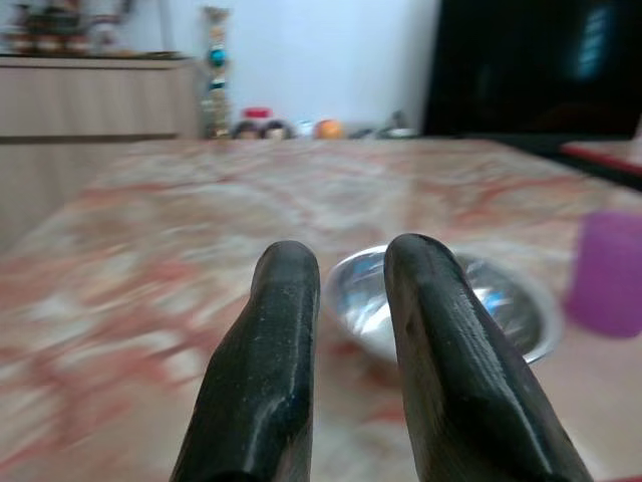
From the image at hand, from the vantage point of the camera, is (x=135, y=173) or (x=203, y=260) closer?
(x=203, y=260)

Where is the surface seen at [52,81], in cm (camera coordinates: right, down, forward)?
(-61.1, -35.7, 91.3)

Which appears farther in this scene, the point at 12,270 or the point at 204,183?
the point at 204,183

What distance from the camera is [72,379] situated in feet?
0.840

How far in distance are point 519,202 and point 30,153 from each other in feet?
3.520

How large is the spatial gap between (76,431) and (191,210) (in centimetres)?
34.1

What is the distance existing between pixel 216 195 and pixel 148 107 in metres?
0.542

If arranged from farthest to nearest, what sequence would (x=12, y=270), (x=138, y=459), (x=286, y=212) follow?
(x=286, y=212)
(x=12, y=270)
(x=138, y=459)

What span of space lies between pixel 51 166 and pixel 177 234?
0.763 m

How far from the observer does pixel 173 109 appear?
3.284ft

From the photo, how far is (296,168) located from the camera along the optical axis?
758mm

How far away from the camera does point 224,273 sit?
0.380 metres

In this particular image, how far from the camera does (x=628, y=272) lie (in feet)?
0.902

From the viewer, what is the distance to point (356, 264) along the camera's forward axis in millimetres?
304

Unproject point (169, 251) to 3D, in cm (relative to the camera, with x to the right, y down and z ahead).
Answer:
(-15.9, 1.1, 41.8)

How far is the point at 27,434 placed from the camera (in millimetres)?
220

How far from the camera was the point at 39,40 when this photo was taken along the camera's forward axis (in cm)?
102.1

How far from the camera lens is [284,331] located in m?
0.065

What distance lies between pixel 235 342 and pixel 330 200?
20.51 inches

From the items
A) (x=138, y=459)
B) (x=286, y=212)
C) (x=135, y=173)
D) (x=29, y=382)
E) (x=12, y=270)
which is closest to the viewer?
(x=138, y=459)

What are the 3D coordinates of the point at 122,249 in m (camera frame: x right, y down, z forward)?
(-0.208, 0.009, 0.421)

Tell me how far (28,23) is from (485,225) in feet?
3.999

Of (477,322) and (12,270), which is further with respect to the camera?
(12,270)
